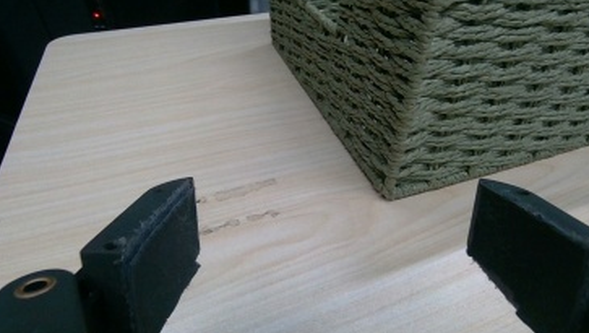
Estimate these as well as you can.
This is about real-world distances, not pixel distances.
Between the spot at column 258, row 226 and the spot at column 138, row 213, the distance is 13.1 centimeters.
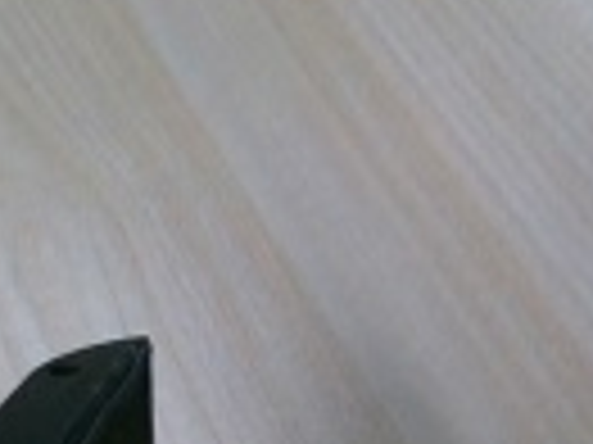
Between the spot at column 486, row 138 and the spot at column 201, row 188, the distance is 4.6 centimeters.
